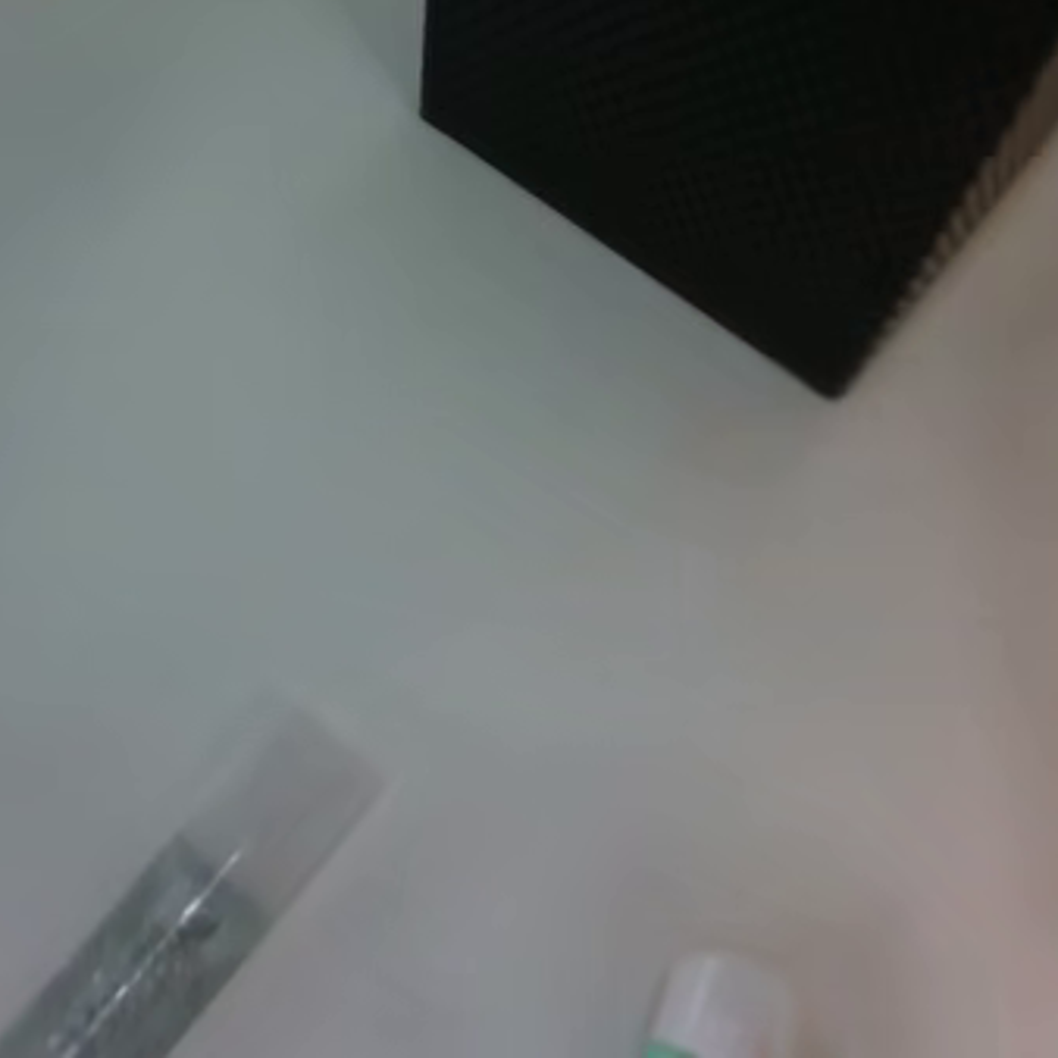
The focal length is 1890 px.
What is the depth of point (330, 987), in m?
0.227
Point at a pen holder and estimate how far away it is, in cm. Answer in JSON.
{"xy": [777, 29], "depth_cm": 20.4}
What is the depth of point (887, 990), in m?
0.224
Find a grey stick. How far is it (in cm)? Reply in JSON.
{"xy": [179, 903], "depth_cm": 22.8}
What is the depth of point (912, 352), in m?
0.257
